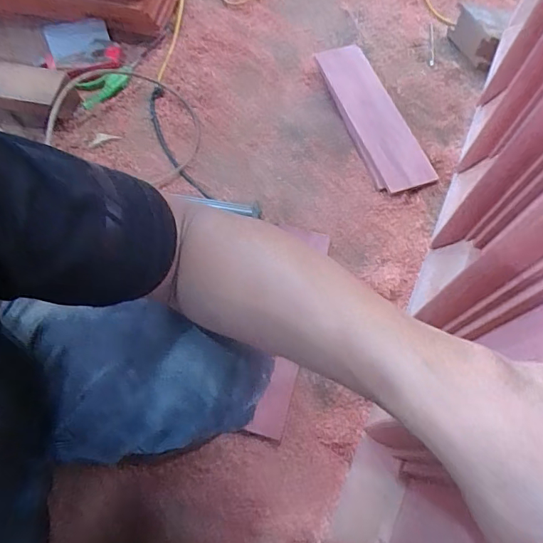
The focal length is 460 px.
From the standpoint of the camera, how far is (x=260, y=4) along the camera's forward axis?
1.02 metres

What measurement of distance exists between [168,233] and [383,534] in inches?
14.69

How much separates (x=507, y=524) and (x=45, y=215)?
0.876 feet

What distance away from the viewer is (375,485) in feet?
1.69

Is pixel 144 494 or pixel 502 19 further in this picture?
pixel 502 19

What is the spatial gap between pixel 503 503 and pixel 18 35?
1.21 meters

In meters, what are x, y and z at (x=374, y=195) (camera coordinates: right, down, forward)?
(0.189, -0.139, 0.841)

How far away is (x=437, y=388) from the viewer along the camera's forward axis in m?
0.21

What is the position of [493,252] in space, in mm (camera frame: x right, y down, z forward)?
(182, -16, 378)

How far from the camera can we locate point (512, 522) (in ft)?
0.65

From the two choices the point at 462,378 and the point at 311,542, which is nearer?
the point at 462,378

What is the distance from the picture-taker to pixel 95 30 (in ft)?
3.22

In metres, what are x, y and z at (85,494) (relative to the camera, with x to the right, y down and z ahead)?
(-0.265, 0.317, 0.659)

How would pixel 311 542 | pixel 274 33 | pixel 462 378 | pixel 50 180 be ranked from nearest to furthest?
pixel 462 378
pixel 50 180
pixel 311 542
pixel 274 33

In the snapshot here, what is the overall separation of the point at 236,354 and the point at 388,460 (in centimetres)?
26.5

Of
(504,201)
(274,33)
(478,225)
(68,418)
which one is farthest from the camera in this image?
(274,33)

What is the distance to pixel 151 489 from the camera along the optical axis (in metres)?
0.66

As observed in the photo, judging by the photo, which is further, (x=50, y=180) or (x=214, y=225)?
(x=214, y=225)

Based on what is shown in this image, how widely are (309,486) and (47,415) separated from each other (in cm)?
39.1

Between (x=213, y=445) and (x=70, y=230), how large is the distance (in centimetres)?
51.0

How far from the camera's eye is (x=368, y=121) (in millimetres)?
906

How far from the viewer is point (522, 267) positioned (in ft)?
1.18

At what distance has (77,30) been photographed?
97.1cm
